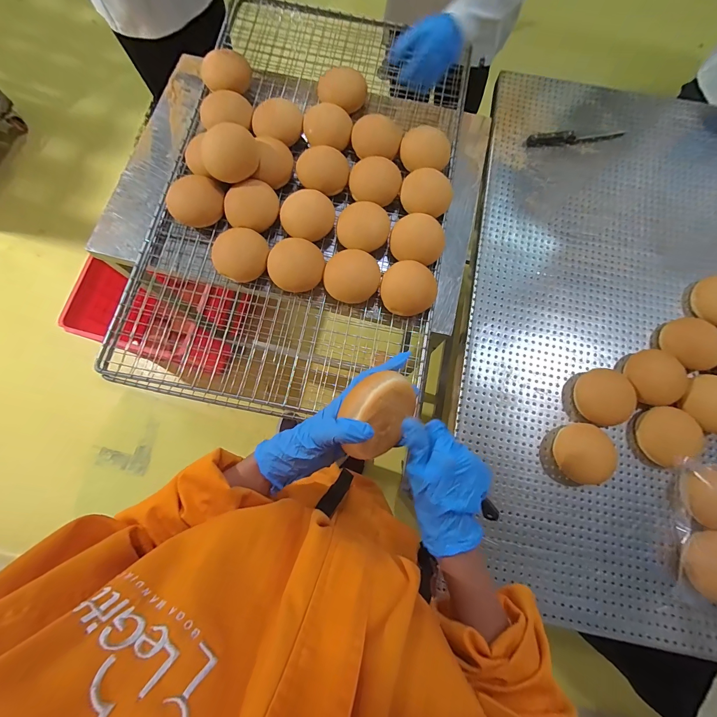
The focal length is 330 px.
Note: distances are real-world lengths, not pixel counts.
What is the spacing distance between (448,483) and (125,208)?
76.2 centimetres

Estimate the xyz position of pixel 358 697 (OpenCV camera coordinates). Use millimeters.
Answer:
(0, 181, 176)

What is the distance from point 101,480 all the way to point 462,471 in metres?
1.59

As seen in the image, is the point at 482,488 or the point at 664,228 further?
the point at 664,228

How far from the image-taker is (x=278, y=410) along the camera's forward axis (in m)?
0.56

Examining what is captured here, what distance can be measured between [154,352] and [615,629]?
86.1 centimetres

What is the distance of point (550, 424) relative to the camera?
1.903 feet

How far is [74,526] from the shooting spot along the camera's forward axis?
0.29 metres

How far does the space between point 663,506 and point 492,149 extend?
738mm

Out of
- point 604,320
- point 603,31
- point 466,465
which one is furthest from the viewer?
point 603,31

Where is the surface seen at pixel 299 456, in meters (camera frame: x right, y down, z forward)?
(-0.060, 0.098, 0.331)

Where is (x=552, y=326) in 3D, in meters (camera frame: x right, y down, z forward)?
(0.366, -0.060, 0.620)

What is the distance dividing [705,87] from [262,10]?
1.06 meters

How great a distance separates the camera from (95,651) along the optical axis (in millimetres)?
177

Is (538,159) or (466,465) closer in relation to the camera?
(466,465)

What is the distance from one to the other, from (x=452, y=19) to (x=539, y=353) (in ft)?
2.15

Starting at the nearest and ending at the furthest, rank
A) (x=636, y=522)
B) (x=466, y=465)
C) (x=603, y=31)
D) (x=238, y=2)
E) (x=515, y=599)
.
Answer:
(x=466, y=465)
(x=515, y=599)
(x=636, y=522)
(x=238, y=2)
(x=603, y=31)

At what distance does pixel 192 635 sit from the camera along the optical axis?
194mm

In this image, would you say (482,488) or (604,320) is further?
(604,320)

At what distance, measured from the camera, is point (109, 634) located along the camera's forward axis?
0.19 meters

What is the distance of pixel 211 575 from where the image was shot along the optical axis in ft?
0.76

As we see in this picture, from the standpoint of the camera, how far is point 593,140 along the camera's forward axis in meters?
0.70

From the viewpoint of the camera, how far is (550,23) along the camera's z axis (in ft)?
3.26
